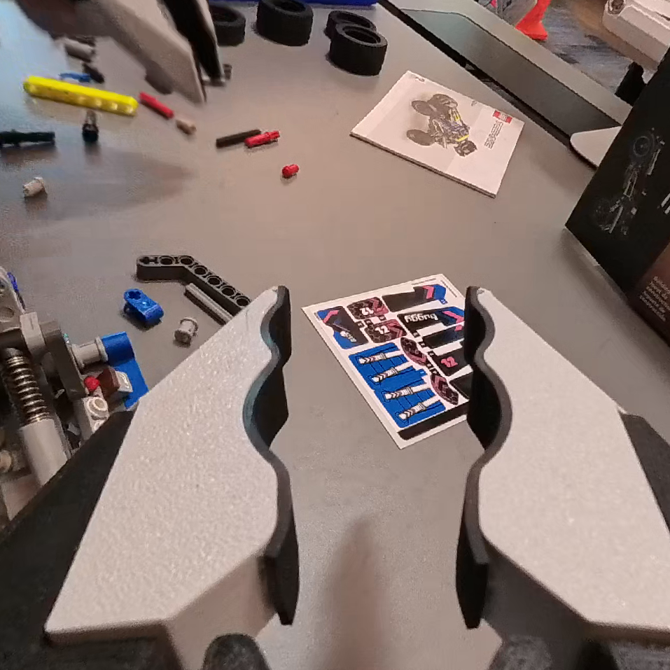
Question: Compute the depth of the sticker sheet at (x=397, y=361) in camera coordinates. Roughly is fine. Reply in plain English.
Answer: The sticker sheet at (x=397, y=361) has a depth from the camera of 10 in.

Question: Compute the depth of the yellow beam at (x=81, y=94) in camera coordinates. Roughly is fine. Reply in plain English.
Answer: The yellow beam at (x=81, y=94) has a depth from the camera of 13 in.

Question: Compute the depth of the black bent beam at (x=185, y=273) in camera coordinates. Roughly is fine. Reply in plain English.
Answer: The black bent beam at (x=185, y=273) has a depth from the camera of 10 in.

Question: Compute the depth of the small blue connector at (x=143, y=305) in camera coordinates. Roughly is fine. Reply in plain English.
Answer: The small blue connector at (x=143, y=305) has a depth from the camera of 9 in.

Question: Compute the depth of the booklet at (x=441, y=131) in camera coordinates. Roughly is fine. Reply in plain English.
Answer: The booklet at (x=441, y=131) has a depth from the camera of 16 in.

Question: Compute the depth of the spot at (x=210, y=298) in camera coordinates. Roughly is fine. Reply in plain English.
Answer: The spot at (x=210, y=298) has a depth from the camera of 10 in.

